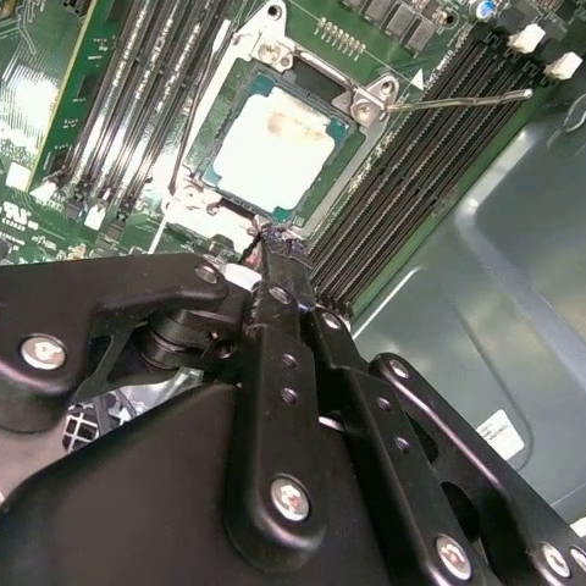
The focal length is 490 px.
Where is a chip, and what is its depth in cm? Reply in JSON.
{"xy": [274, 147], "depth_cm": 20.8}
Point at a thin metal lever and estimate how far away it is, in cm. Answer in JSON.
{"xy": [457, 101], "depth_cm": 20.1}
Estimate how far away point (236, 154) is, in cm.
20.9
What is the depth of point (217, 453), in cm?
7.2
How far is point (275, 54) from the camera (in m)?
0.190
